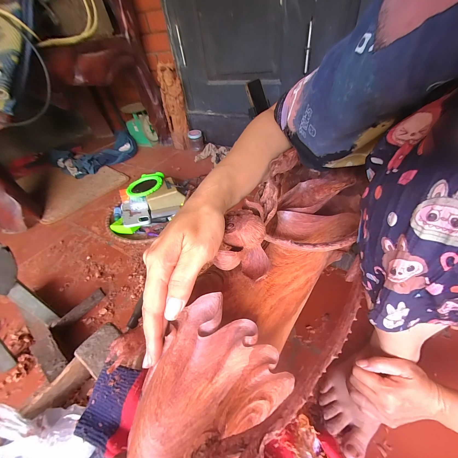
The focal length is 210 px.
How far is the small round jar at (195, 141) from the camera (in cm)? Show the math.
Opposite edges: (195, 129), (195, 151)
Real size ≈ 11.8 cm
Size in the image = 151 - 129 = 22 px
Distance from the camera = focal length · real size / size in the image = 210 · 11.8 / 22 = 112.6 cm
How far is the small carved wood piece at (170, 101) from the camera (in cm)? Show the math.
Opposite edges: (165, 63), (184, 149)
Real size ≈ 45.0 cm
Size in the image = √((184 - 165)² + (149 - 63)²) = 88 px
Distance from the camera = focal length · real size / size in the image = 210 · 45.0 / 88 = 107.4 cm
